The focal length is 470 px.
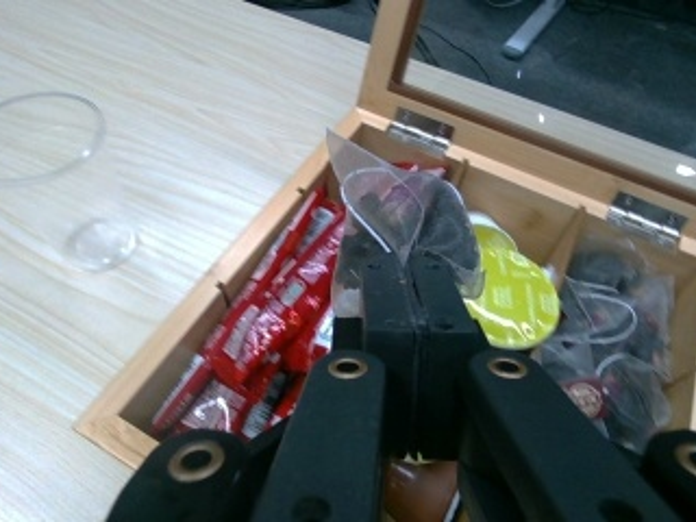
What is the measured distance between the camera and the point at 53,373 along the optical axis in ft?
0.882

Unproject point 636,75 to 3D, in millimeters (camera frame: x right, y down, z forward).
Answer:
(976, -630, 1569)

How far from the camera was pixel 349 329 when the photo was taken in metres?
0.094

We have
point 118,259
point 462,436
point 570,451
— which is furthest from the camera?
point 118,259

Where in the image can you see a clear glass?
(33, 135)

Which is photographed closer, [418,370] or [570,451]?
[570,451]

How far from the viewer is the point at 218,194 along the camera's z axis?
34.9cm

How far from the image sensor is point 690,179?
0.876ft

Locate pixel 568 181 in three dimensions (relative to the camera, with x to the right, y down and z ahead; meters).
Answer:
(0.126, -0.045, 0.266)

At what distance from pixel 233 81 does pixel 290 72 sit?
52mm

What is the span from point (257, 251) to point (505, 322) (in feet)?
0.397

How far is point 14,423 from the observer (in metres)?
0.252

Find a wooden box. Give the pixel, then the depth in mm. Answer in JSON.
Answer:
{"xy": [249, 255], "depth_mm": 230}

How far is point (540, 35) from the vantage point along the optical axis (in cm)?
168.7

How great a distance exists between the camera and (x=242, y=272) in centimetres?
22.8

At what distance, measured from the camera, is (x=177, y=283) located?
305 mm

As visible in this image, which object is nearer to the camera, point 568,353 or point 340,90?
point 568,353

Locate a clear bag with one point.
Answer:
(403, 207)

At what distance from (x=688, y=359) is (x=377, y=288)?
0.203 meters

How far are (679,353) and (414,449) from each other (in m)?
0.213
